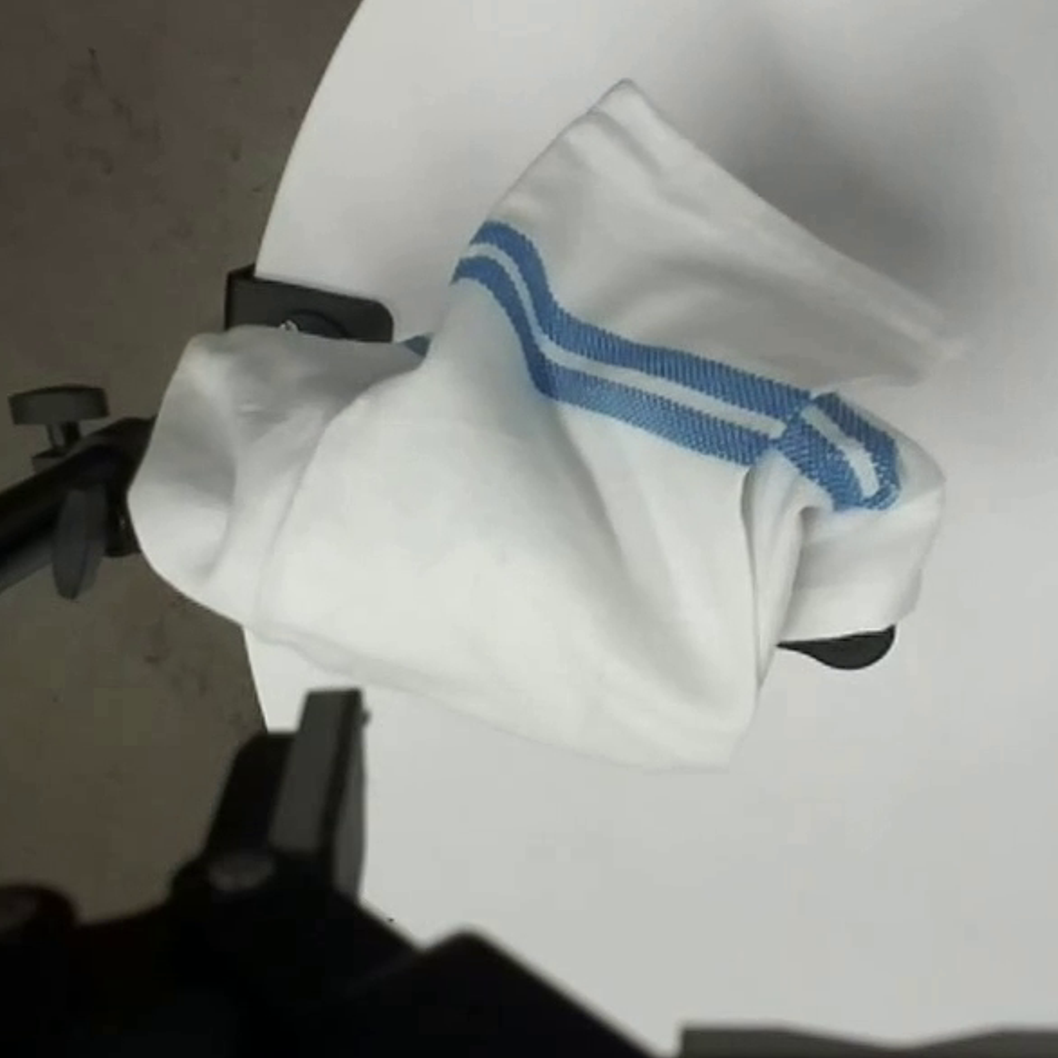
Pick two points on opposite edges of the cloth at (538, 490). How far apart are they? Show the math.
Actual size ~ 17.9 cm
Opposite edges: (393, 686), (757, 197)
Size in pixels = sqrt((757 - 393)**2 + (686 - 197)**2) = 610 px
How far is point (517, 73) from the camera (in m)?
0.570
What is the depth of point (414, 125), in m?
0.593
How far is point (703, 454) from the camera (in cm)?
32.6
